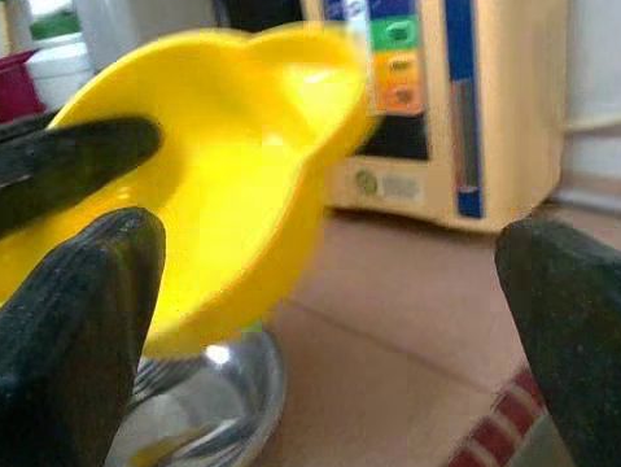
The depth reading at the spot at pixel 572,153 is 17.3 inches.
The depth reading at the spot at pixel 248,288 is 5.4 inches.
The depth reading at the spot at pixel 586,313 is 3.0 inches.
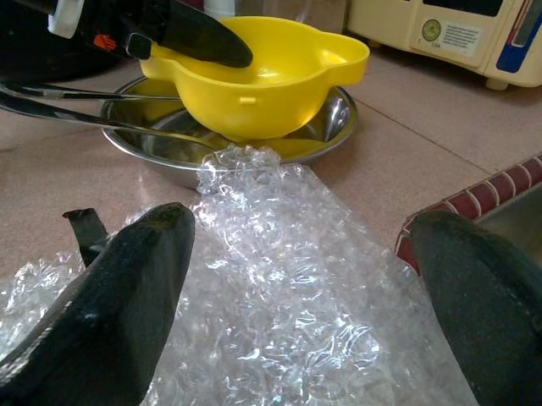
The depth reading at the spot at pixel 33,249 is 6.6 inches.
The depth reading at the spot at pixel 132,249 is 2.6 inches.
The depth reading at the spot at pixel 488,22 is 11.2 inches.
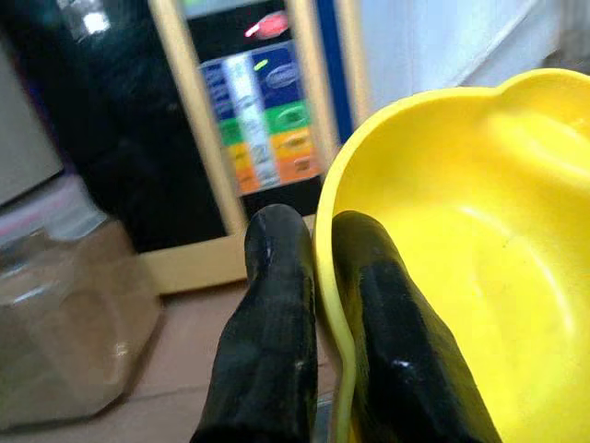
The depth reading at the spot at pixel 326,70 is 10.6 inches.
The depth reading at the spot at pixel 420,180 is 5.3 inches.
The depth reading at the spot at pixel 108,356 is 9.7 inches.
